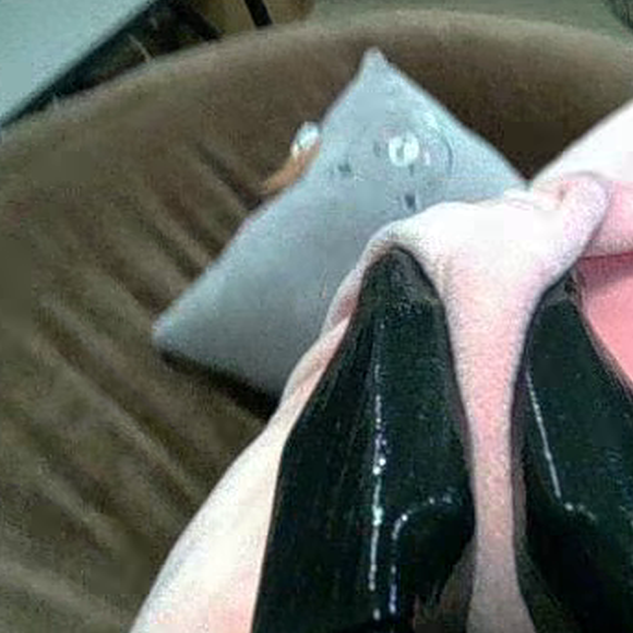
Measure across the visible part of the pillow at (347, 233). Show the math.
Physical span ≈ 25.9 cm
Opposite edges: (230, 374), (449, 113)
Apparent span = sqrt((449 - 230)^2 + (374 - 113)^2) = 341 px
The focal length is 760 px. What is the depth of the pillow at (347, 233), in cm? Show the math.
Depth = focal length * physical span / apparent span = 760 * 25.9 / 341 = 57.7 cm
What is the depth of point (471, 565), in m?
0.07
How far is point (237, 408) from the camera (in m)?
0.57
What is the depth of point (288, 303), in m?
0.52
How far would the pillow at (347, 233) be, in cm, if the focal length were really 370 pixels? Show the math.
Depth = focal length * physical span / apparent span = 370 * 25.9 / 341 = 28.1 cm
